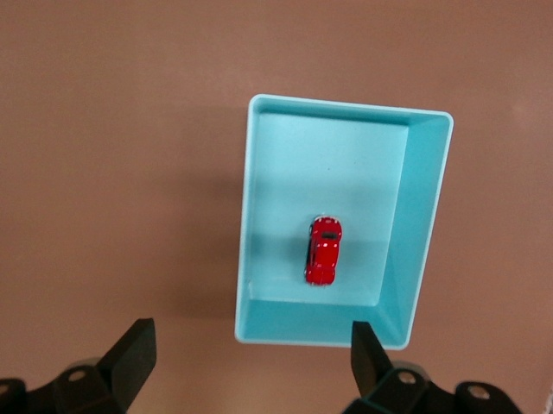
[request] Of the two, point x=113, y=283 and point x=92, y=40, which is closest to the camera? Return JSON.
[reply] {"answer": "point x=92, y=40"}
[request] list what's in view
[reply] A red toy car, a light blue tray, a brown surface and two black gripper fingers.
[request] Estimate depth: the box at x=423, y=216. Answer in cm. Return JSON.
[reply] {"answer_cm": 43.8}
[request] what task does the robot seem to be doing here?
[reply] It looks like a pick or place task with a toy car and a tray, though a single frame doesn't show which.
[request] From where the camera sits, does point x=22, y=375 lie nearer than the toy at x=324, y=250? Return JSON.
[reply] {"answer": false}
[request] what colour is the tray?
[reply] The tray is light blue, close to turquoise.
